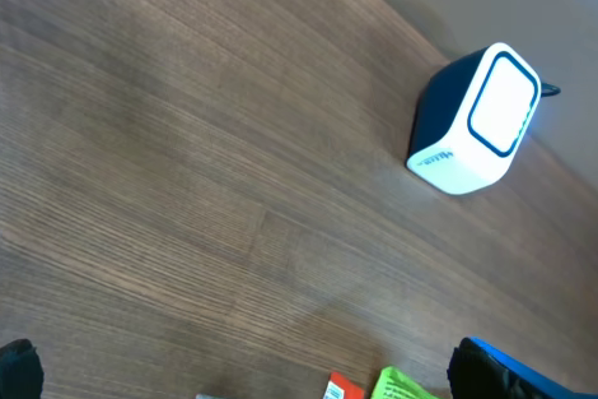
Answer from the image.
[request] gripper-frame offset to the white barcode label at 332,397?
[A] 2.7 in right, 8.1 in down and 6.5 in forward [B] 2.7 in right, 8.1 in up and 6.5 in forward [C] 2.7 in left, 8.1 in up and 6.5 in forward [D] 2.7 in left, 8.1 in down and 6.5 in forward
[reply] [A]
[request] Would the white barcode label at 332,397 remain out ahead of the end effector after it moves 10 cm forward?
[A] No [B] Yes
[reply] [B]
